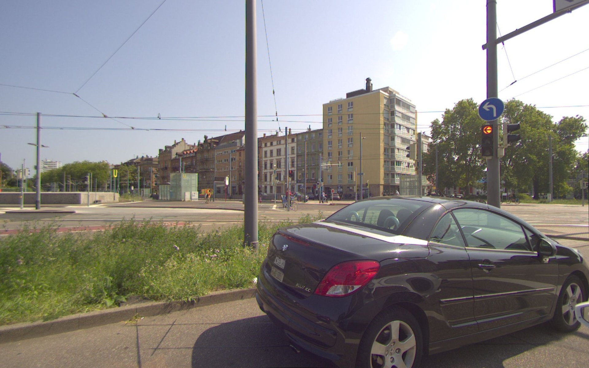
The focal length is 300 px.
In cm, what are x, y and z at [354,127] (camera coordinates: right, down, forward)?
(1314, -1302, 6927)

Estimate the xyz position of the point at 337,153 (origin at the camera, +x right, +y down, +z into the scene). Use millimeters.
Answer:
(9893, -7659, 72514)

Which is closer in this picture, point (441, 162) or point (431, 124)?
point (441, 162)

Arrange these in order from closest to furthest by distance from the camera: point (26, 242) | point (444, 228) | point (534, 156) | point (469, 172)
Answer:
point (444, 228) < point (26, 242) < point (534, 156) < point (469, 172)

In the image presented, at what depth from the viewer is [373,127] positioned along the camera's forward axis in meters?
65.9

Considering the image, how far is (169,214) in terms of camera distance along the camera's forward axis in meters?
18.4

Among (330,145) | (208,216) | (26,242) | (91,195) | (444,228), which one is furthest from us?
(330,145)

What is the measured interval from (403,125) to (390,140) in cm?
673

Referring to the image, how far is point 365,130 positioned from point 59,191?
5503cm

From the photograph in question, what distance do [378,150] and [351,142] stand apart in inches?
277

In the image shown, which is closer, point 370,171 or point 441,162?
point 441,162

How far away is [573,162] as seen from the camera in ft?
203

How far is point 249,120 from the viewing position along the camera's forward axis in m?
6.17

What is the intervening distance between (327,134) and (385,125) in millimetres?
14092

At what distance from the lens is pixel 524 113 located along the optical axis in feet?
195

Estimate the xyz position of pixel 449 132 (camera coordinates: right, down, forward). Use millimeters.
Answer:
(31460, -10754, 62244)

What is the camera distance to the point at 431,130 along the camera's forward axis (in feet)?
217

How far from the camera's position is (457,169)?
2748 inches

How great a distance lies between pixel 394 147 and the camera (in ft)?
224

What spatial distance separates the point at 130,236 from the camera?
613 cm

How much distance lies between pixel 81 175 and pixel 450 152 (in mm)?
64164

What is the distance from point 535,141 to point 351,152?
1376 inches

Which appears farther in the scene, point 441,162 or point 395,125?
point 395,125
